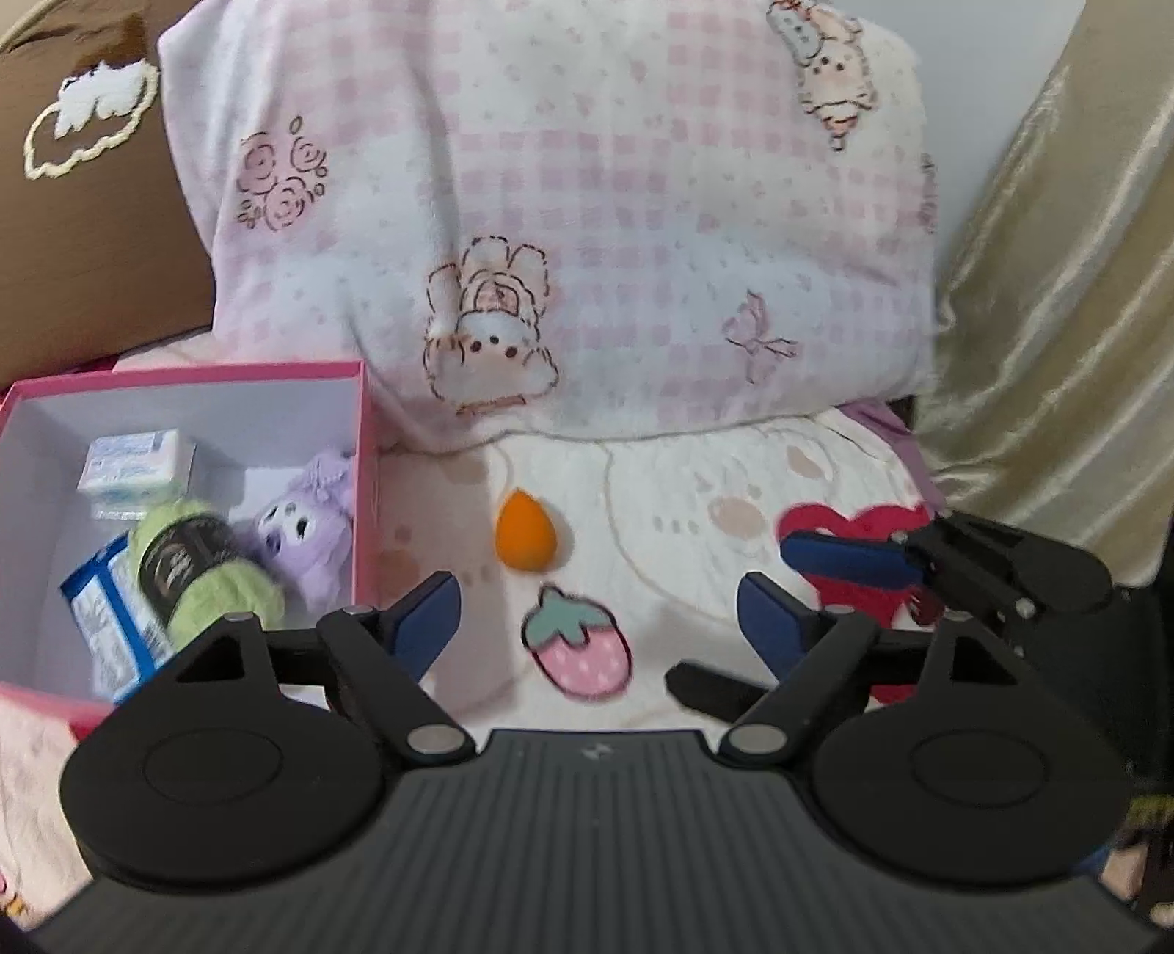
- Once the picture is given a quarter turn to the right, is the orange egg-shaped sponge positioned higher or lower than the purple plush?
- lower
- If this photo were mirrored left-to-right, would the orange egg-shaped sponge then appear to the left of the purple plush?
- yes
